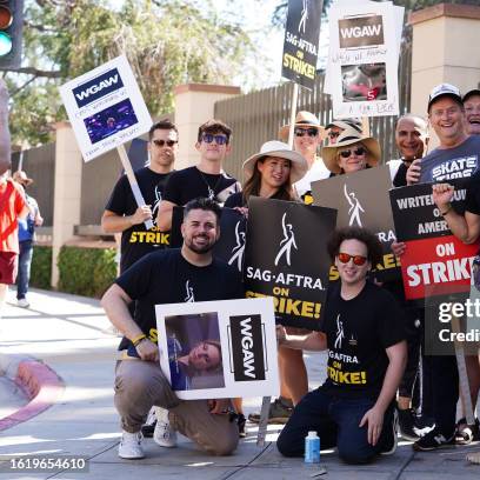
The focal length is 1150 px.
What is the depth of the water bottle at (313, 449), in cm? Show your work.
Edges: (313, 430), (312, 463)
Physical size ≈ 19.1 cm
Size in pixels = sqrt((313 - 312)^2 + (463 - 430)^2) = 33 px
Distance from the camera = focal length * physical size / size in pixels = 1150 * 19.1 / 33 = 665.6 cm
